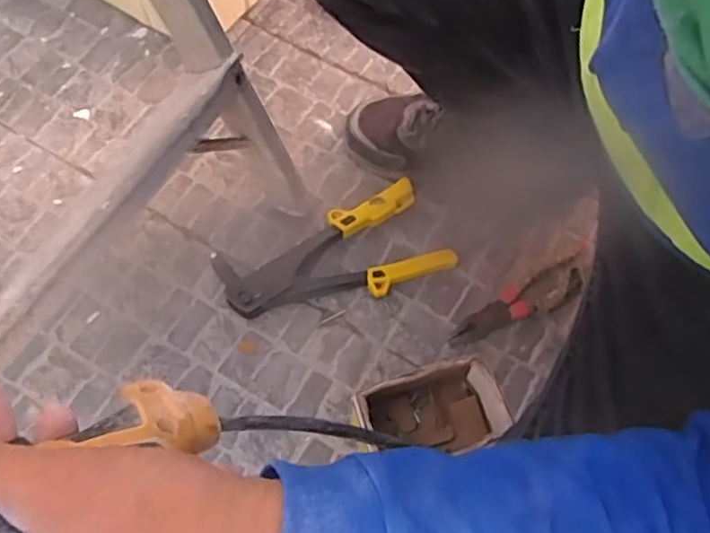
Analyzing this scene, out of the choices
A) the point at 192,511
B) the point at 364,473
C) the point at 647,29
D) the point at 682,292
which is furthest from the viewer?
the point at 682,292

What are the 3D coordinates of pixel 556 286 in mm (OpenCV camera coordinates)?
(228, 23, 754)

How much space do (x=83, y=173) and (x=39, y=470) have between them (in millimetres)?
658

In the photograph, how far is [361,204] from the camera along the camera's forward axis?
77.2 centimetres

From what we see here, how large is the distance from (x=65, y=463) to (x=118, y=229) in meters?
0.589

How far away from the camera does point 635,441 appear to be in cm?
28.0

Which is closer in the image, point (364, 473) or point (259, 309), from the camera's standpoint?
point (364, 473)

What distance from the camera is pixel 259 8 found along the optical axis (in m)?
0.907

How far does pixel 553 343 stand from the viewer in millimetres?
740

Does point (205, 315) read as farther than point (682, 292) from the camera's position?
Yes

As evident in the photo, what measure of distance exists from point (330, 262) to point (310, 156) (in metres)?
0.147

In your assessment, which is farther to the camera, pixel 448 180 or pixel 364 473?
pixel 448 180

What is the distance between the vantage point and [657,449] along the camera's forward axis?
0.901ft

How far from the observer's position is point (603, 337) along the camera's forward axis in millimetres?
423

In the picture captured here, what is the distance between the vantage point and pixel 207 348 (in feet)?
2.333

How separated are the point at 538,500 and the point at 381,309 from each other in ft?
1.650

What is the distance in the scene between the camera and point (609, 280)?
44.4 centimetres

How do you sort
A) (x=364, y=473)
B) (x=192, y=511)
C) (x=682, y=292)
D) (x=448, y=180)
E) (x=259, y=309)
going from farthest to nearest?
(x=448, y=180) > (x=259, y=309) > (x=682, y=292) > (x=364, y=473) > (x=192, y=511)

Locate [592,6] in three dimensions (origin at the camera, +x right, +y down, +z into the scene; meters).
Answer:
(0.136, -0.149, 0.379)

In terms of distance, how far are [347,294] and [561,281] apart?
24.2 cm

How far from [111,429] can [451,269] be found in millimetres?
566

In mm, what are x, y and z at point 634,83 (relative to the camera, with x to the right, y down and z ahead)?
(133, -88, 319)

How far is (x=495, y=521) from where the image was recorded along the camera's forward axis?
235mm
